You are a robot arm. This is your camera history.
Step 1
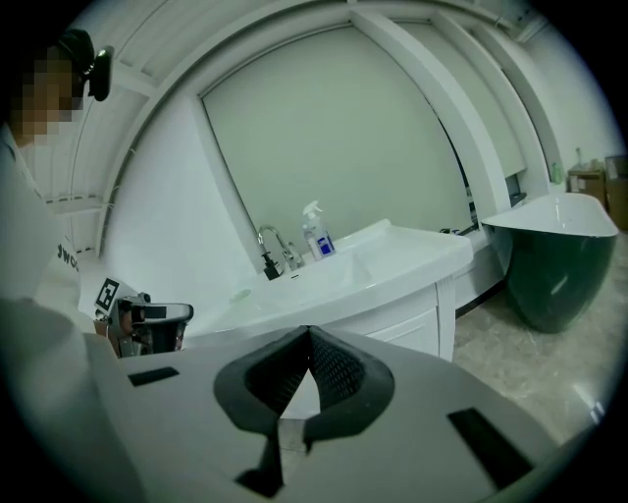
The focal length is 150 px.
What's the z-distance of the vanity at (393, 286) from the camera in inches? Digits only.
9.6

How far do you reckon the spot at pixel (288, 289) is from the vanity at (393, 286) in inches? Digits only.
20.9

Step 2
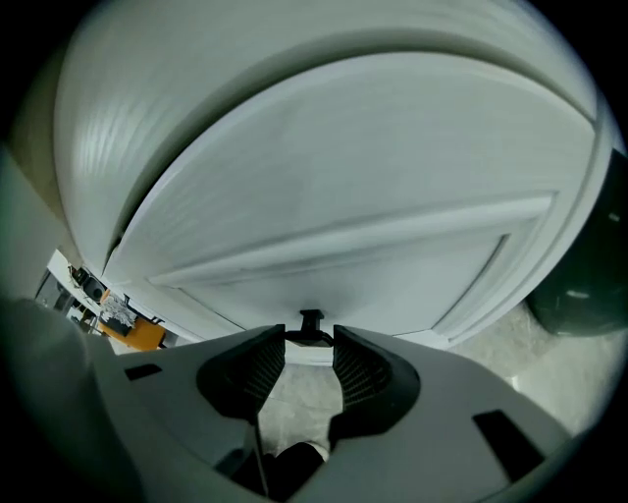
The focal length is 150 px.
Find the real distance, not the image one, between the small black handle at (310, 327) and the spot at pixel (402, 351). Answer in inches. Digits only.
2.5

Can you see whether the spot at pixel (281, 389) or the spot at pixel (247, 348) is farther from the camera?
spot at pixel (281, 389)

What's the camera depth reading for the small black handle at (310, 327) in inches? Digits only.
4.1

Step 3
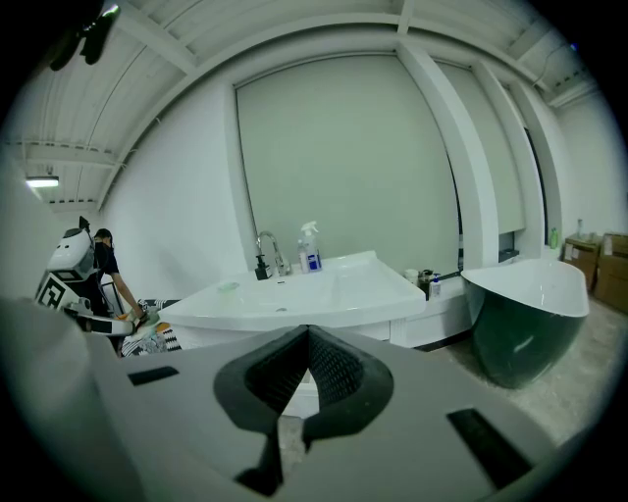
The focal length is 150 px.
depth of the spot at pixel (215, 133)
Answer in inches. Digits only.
31.1

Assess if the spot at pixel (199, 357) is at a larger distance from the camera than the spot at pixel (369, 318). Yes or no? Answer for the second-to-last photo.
no

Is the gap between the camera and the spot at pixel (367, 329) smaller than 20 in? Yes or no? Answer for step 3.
yes

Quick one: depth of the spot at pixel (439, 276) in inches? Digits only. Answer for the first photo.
8.9

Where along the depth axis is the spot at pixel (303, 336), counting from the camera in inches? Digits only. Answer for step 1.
3.9

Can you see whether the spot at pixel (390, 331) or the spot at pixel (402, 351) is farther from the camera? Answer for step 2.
spot at pixel (390, 331)

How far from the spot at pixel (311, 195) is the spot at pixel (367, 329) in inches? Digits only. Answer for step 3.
33.3

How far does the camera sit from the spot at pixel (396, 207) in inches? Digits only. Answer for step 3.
35.2

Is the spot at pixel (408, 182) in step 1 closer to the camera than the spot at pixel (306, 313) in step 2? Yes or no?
no

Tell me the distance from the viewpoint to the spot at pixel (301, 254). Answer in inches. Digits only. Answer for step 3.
29.0

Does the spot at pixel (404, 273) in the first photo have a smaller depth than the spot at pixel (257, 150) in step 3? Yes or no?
yes

